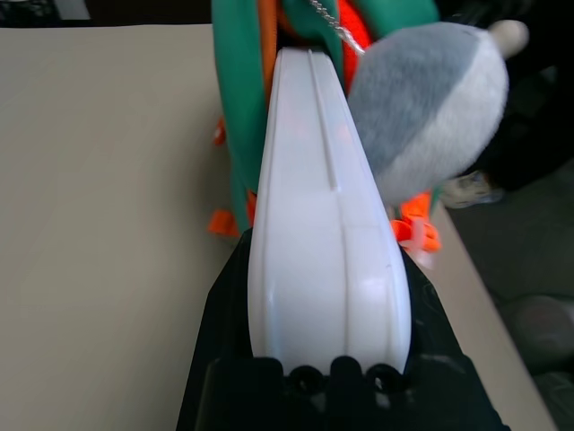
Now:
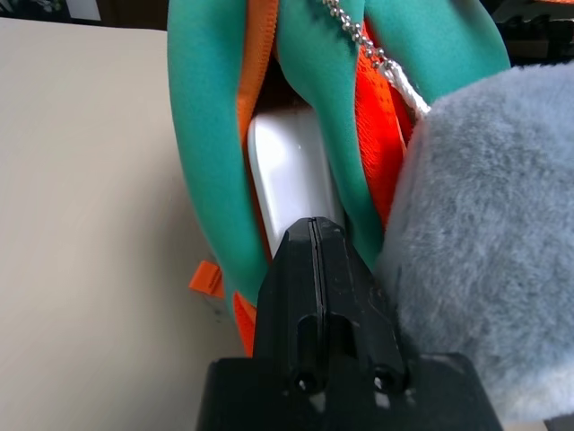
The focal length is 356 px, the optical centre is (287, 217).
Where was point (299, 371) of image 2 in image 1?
on the gripper
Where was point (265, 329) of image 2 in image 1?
on the gripper
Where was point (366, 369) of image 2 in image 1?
on the gripper
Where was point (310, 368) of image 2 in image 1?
on the gripper
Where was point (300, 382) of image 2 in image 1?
on the gripper
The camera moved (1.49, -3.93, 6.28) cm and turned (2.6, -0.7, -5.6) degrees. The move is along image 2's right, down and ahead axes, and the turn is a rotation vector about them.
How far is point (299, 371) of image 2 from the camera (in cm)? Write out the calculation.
Same point in image 1: it moves with the camera, so can't triangulate
Depth by eye ≈ 6.3 cm
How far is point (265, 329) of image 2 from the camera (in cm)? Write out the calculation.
Same point in image 1: it moves with the camera, so can't triangulate
Depth by eye ≈ 7.5 cm
